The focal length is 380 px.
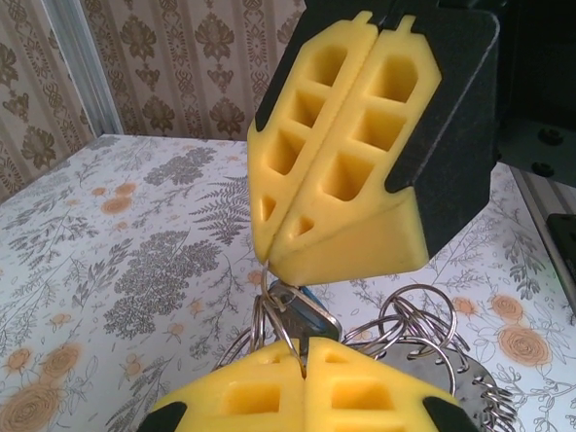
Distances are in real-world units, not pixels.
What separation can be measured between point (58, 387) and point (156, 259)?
0.511 feet

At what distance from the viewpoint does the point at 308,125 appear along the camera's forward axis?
0.338 feet

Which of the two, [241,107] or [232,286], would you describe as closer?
[232,286]

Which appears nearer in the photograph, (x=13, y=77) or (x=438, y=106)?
(x=438, y=106)

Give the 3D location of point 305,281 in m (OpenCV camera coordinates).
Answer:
(0.004, 0.017, 0.098)

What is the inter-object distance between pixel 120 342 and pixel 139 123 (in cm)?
53.8

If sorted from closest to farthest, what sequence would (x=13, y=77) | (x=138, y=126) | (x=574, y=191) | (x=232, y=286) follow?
(x=232, y=286) < (x=574, y=191) < (x=13, y=77) < (x=138, y=126)

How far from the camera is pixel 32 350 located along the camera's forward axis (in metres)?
0.339

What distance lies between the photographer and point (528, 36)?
0.090 m

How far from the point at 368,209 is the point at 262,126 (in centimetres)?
4.0

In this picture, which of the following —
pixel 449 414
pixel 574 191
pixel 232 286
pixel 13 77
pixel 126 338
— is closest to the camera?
pixel 449 414

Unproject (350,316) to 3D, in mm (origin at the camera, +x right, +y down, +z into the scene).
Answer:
(58, 93, 347)

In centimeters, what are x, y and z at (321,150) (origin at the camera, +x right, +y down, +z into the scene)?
(0.8, -1.5, 8.9)

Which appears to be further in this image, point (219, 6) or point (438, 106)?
point (219, 6)

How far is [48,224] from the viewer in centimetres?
49.6

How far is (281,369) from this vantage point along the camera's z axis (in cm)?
7.4

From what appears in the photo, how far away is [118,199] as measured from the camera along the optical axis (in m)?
0.534

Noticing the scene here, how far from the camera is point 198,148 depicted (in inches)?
25.61

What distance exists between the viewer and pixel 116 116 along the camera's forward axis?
76.0cm

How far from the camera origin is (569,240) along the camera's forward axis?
39.6 centimetres

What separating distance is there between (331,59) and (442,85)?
3.3 cm

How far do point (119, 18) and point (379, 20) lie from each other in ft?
2.300

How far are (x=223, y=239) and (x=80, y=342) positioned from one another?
0.176 m
